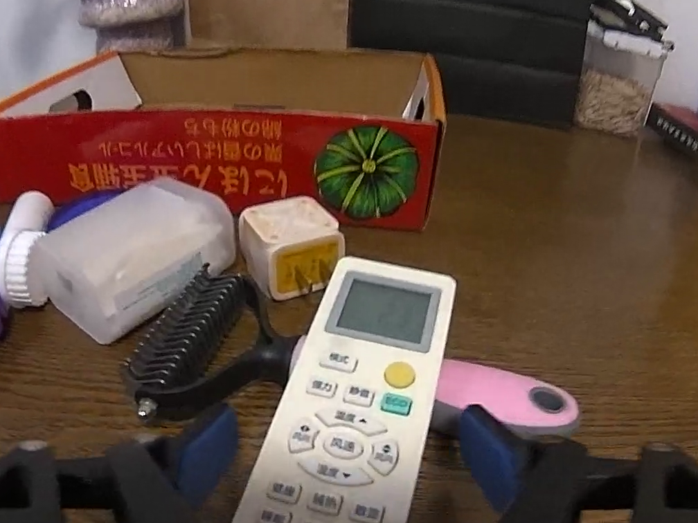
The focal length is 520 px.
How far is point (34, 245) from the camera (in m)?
0.212
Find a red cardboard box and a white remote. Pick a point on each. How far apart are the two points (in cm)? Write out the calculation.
Red cardboard box: pixel (251, 124), depth ≈ 27.6 cm
White remote: pixel (335, 471), depth ≈ 14.3 cm
Gap in the image plane ≈ 15.6 cm
Depth gap = 27.6 - 14.3 = 13.3 cm
Straight-line distance = sqrt(gap in the image plane^2 + depth gap^2) = sqrt(15.6^2 + 13.3^2) = 20.5 cm
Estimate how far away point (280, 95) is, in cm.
48.6
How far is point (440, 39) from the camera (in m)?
0.495
